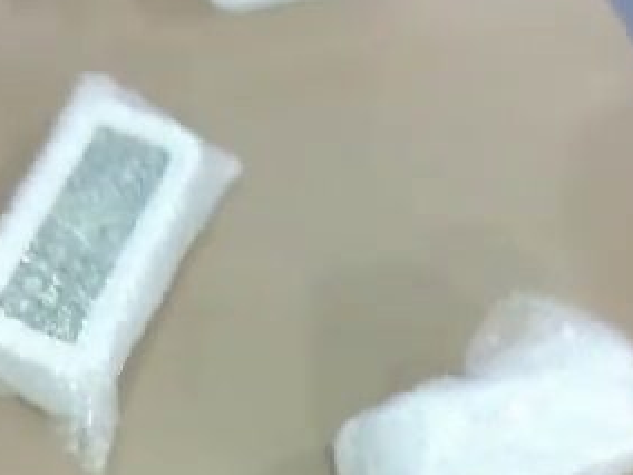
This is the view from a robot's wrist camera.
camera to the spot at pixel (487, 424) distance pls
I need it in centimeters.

~33.7cm

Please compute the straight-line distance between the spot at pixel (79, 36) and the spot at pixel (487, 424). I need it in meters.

~0.327m

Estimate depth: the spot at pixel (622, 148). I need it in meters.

~0.521m

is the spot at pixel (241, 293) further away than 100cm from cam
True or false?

false

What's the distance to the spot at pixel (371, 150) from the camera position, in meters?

~0.478m

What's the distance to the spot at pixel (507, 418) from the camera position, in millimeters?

~340mm

